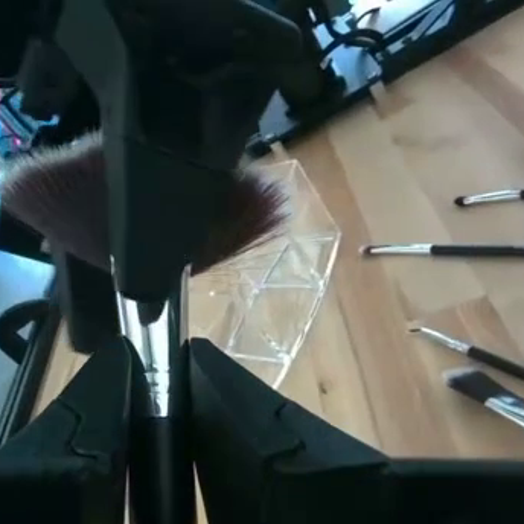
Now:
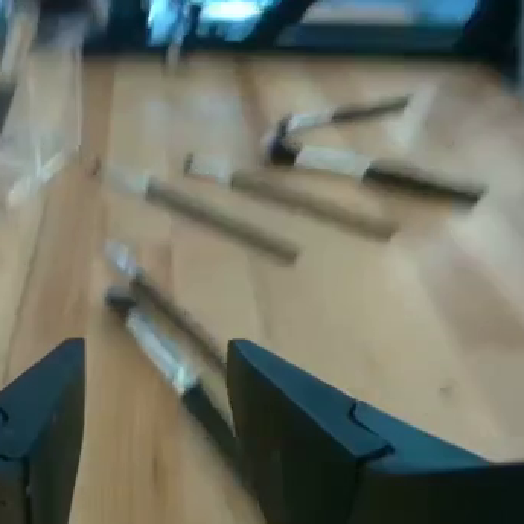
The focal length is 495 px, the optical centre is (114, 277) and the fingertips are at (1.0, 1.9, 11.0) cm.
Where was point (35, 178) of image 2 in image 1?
[321, 291]
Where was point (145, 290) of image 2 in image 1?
[486, 358]
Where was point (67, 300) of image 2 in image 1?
[414, 399]
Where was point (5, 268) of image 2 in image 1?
[339, 386]
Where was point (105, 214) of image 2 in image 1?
[401, 293]
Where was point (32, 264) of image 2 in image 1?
[362, 377]
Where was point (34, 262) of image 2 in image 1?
[363, 375]
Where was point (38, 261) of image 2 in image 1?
[367, 373]
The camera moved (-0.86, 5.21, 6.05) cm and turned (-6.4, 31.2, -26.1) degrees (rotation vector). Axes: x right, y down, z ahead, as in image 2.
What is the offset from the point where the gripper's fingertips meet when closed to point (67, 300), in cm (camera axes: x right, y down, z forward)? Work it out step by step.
In image 1: (414, 399)
Lens distortion: small
Corrected for the turn = (414, 399) rotated by (6.4, -31.2, 26.1) degrees = (61, 377)
Disparity in y = 377 - 300 = 77 px
Pixels from centre = 377 - 277 = 100 px
Depth = (focal length * move down - pixels from centre * move ahead) / disparity = (495 * 5.21 - 100 * 6.05) / 77 = (2578.95 - 605) / 77 = 1973.95 / 77 = 25.6 cm
Right of the camera = (x - centre x) * depth / focal length = (67 - 114) * 25.6 / 495 = -2.4 cm
Down from the camera = (y - centre y) * depth / focal length = (300 - 277) * 25.6 / 495 = 1.2 cm
Offset = (right, down, depth) - fingertips = (-2.4, 1.2, 25.6) - (1.0, 1.9, 11.0) = (-3.4, -0.7, 14.6) cm
Would closing now pinch that exact spot? no
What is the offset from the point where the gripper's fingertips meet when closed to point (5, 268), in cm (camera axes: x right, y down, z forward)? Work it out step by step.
In image 1: (339, 386)
Lens distortion: small
Corrected for the turn = (339, 386) rotated by (6.4, -31.2, 26.1) degrees = (10, 346)
Disparity in y = 346 - 268 = 78 px
Pixels from centre = 346 - 277 = 69 px
Depth = (focal length * move down - pixels from centre * move ahead) / disparity = (495 * 5.21 - 69 * 6.05) / 78 = (2578.95 - 417.45) / 78 = 2161.5 / 78 = 27.7 cm
Right of the camera = (x - centre x) * depth / focal length = (5 - 114) * 27.7 / 495 = -6.1 cm
Down from the camera = (y - centre y) * depth / focal length = (268 - 277) * 27.7 / 495 = -0.5 cm
Offset = (right, down, depth) - fingertips = (-6.1, -0.5, 27.7) - (1.0, 1.9, 11.0) = (-7.1, -2.4, 16.7) cm
Would closing now pinch that exact spot? no
